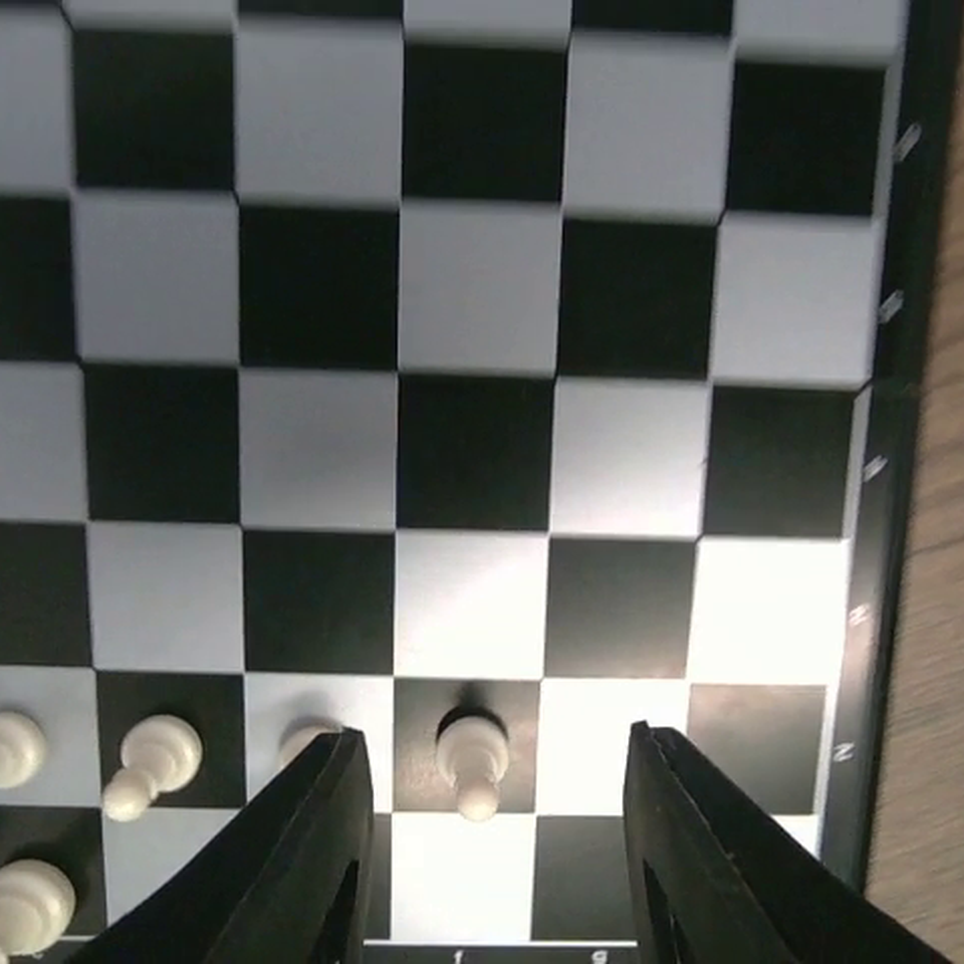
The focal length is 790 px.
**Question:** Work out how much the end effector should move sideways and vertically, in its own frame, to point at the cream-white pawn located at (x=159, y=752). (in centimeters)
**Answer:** left 6.9 centimeters / down 4.5 centimeters

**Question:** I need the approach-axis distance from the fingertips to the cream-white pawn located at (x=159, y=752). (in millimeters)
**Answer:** 51 millimeters

